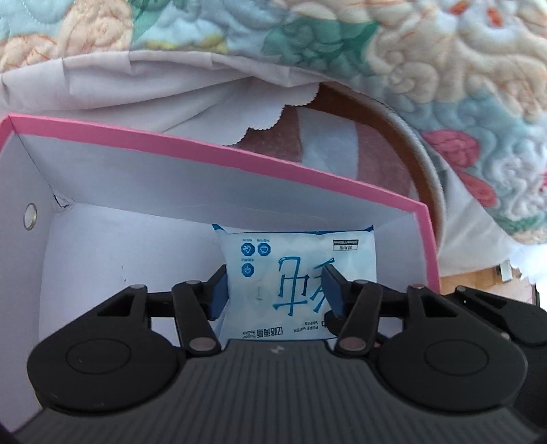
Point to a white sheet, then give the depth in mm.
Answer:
[170, 85], 153 mm

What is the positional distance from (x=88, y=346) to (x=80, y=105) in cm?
15.4

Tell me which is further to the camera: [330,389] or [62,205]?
[62,205]

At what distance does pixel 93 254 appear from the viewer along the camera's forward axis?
0.515 feet

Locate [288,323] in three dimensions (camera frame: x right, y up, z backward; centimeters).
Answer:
(0.8, -6.7, -14.1)

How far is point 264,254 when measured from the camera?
143mm

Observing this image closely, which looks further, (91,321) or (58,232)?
(58,232)

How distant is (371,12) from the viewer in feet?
0.261

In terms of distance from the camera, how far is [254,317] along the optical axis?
137 millimetres

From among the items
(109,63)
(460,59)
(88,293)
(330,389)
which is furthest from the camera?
(88,293)

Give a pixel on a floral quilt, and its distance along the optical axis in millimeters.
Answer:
(444, 68), 92 millimeters

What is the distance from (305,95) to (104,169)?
0.144 metres

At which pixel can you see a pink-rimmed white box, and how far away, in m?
(239, 157), 0.118 m

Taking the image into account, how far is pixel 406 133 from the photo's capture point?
6.31 inches

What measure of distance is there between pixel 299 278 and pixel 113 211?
0.148 metres

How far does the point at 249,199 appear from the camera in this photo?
0.512 ft

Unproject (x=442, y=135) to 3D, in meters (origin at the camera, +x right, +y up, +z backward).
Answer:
(0.114, 0.051, -0.141)

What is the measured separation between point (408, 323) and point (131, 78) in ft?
0.633

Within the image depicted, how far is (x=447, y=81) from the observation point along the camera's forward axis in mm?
98

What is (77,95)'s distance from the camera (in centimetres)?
11.4
